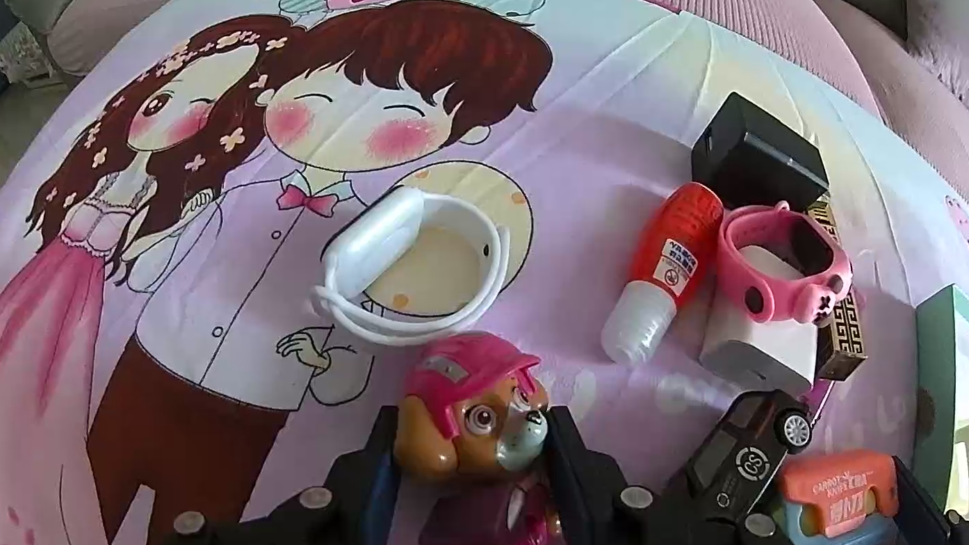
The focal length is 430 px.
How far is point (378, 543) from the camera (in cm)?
7.4
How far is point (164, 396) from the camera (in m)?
0.125
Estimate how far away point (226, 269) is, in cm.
14.5
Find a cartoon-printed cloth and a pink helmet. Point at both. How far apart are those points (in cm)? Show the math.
Cartoon-printed cloth: at (133, 363), depth ≈ 12.9 cm
Pink helmet: at (458, 366), depth ≈ 10.2 cm
Gap across the image ≈ 12.9 cm
Depth gap = 12.9 − 10.2 = 2.7 cm
Straight-line distance = √(gap across the image² + depth gap²) = √(12.9² + 2.7²) = 13.2 cm
